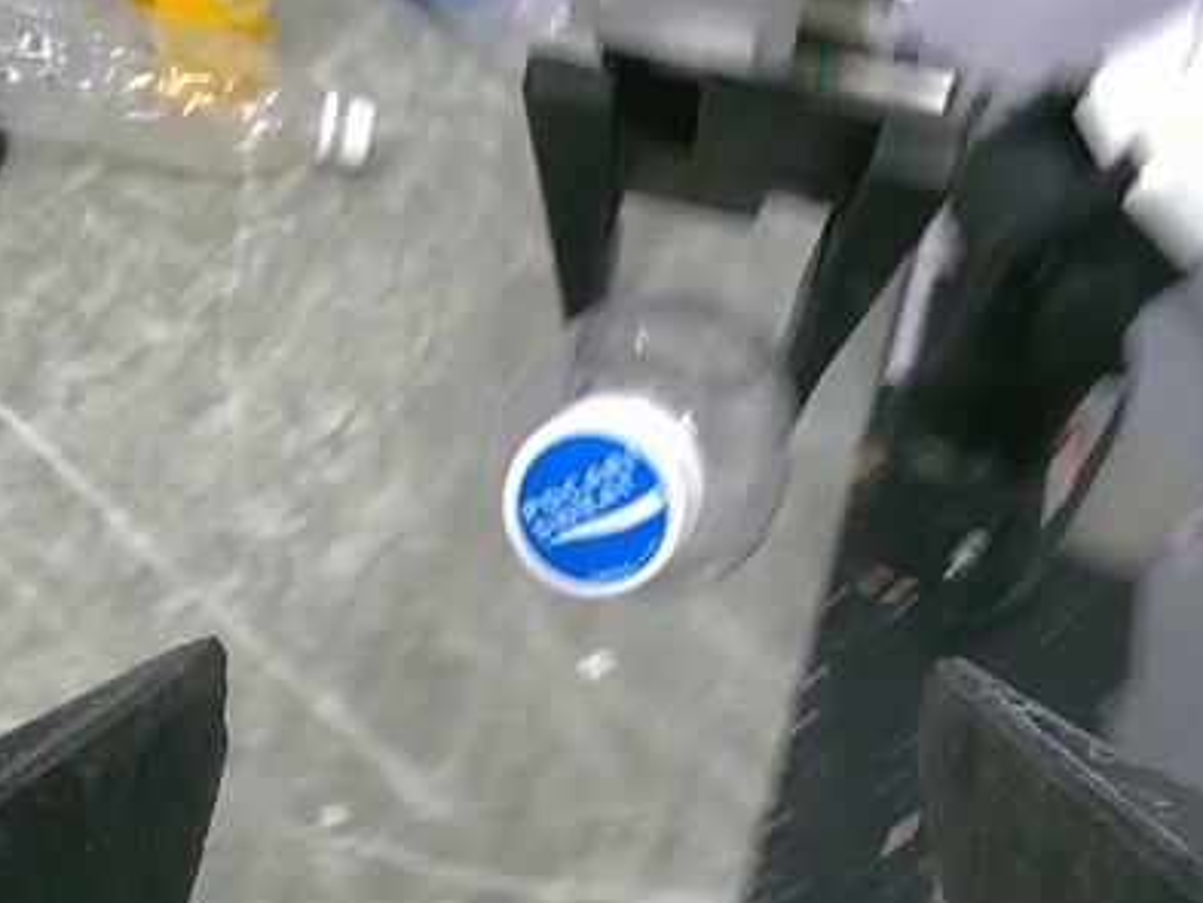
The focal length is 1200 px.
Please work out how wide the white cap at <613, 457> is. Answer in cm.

2.9 centimeters

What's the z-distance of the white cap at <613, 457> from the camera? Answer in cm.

18.5 centimeters

